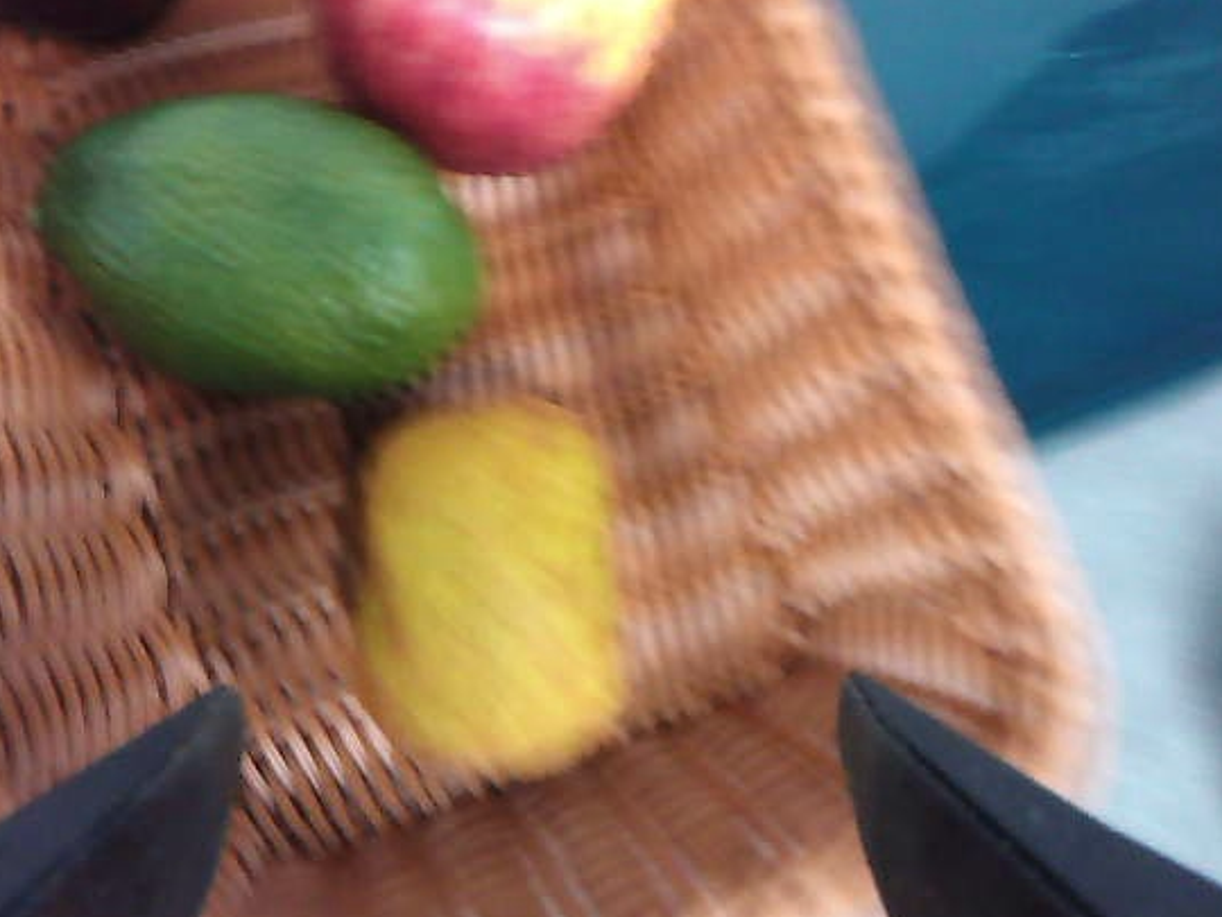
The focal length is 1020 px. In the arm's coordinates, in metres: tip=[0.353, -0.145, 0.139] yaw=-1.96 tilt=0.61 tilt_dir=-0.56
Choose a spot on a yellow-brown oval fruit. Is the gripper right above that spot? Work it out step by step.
Yellow-brown oval fruit: pixel (487, 585)
Spot straight below the gripper: (510, 713)
Offset right in the image ≈ -0.005 m
Offset up in the image ≈ 0.023 m
Image right, in the arm's axes = (cos(yaw), sin(yaw)) = (cos(-1.96), sin(-1.96)) = (-0.379, -0.925)
Image up, in the arm's axes = (-sin(yaw), cos(yaw)) = (0.925, -0.379)
Move = offset right * image right + offset up * image up = -0.005 * (-0.379, -0.925) + 0.023 * (0.925, -0.379) = (0.023, -0.004) m
Goal = tip + move = (0.353, -0.145) + (0.023, -0.004) = (0.376, -0.149) m
Length of the move = sqrt(0.023^2 + (-0.004)^2) = 0.023 m
Lined up (within 0.02 m)? 0.023 >= 0.02, so no
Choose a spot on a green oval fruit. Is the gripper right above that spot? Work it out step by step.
Green oval fruit: pixel (261, 243)
Spot straight below the gripper: (510, 713)
Offset right in the image ≈ -0.046 m
Offset up in the image ≈ 0.083 m
Image right, in the arm's axes = (cos(yaw), sin(yaw)) = (cos(-1.96), sin(-1.96)) = (-0.379, -0.925)
Image up, in the arm's axes = (-sin(yaw), cos(yaw)) = (0.925, -0.379)
Move = offset right * image right + offset up * image up = -0.046 * (-0.379, -0.925) + 0.083 * (0.925, -0.379) = (0.094, 0.011) m
Goal = tip + move = (0.353, -0.145) + (0.094, 0.011) = (0.447, -0.134) m
Length of the move = sqrt(0.094^2 + 0.011^2) = 0.095 m
Lined up (within 0.02 m)? 0.095 >= 0.02, so no
